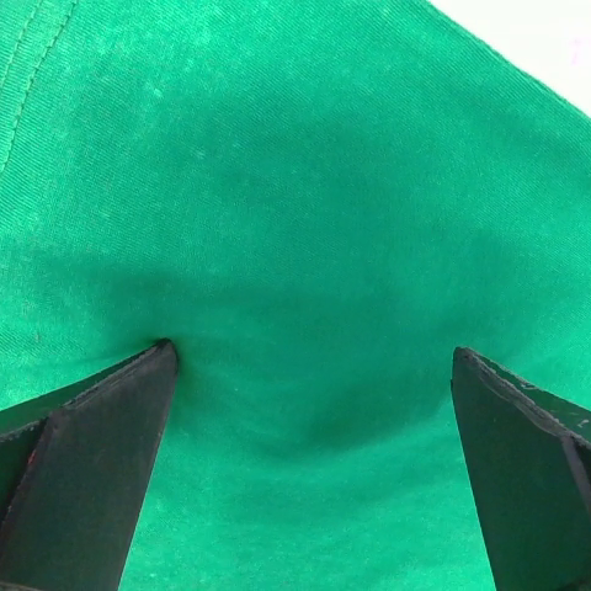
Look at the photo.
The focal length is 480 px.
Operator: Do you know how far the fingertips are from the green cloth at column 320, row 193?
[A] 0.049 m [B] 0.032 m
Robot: A
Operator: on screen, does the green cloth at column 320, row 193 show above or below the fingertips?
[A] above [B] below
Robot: A
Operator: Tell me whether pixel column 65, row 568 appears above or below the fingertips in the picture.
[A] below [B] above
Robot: A
